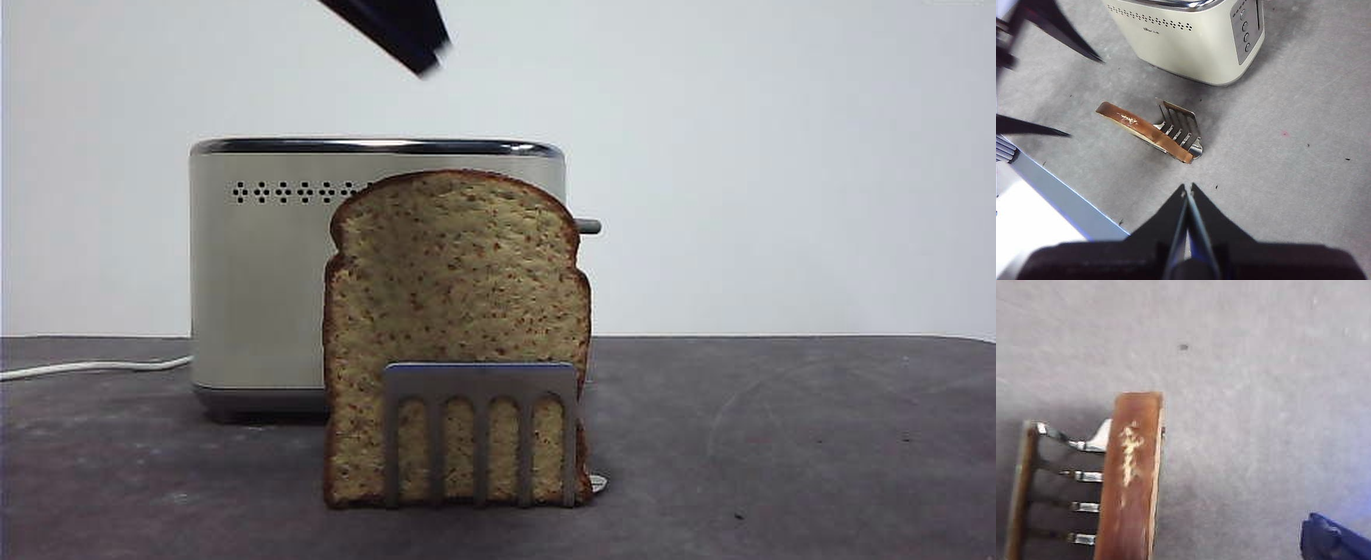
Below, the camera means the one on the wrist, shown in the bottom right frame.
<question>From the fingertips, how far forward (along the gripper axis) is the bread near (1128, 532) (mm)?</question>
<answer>33</answer>
